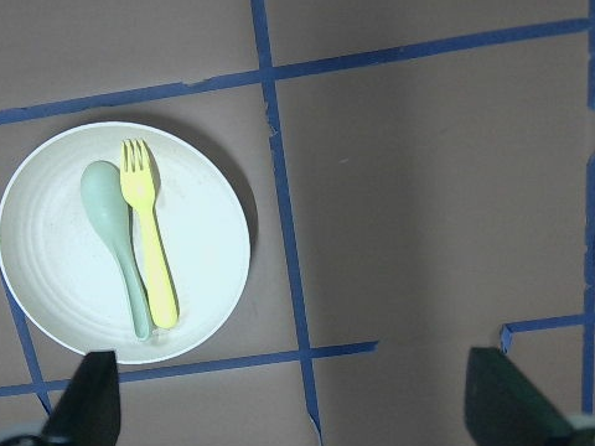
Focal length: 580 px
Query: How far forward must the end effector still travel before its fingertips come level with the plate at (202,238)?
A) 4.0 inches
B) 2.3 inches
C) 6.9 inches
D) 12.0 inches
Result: D
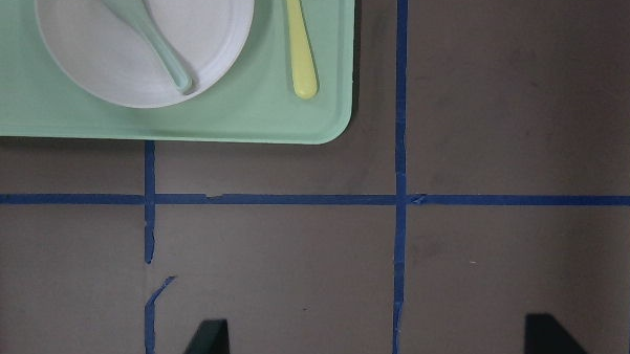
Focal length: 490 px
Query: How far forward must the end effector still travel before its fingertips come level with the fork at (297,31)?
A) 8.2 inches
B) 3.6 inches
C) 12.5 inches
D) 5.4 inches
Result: C
